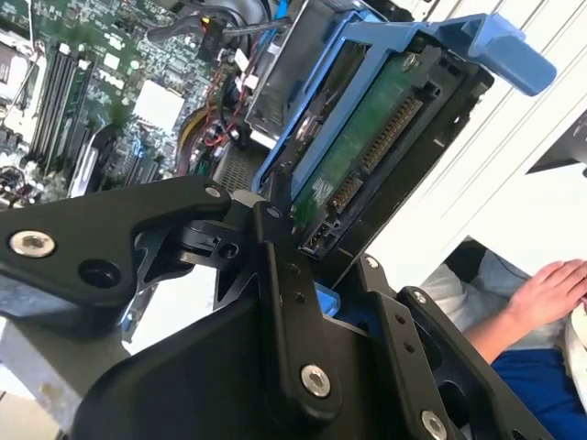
distance from camera to the disk at 371,151: 112 mm.
straight-line distance the disk at 371,151 to pixel 570,220: 745 mm.
pixel 503,184 depth (from camera): 532 mm.
